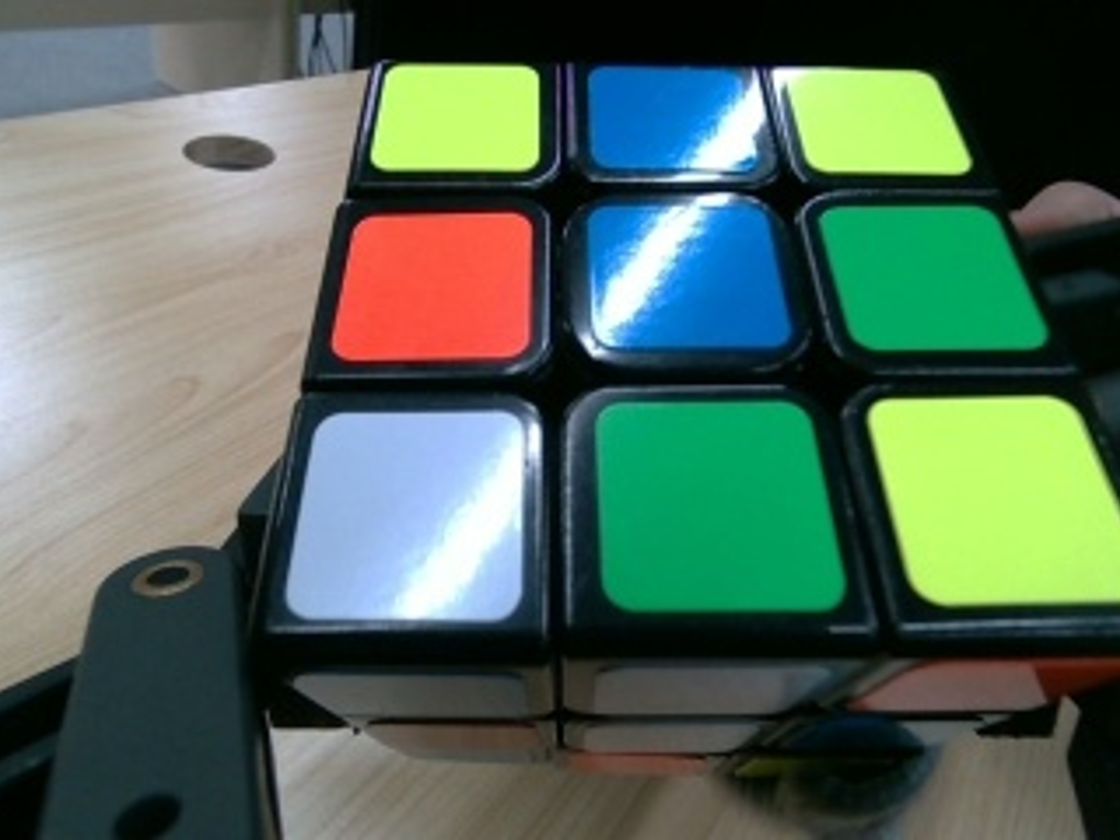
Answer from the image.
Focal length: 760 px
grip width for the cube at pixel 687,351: 2.3cm.
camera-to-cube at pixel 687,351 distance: 7.2cm.
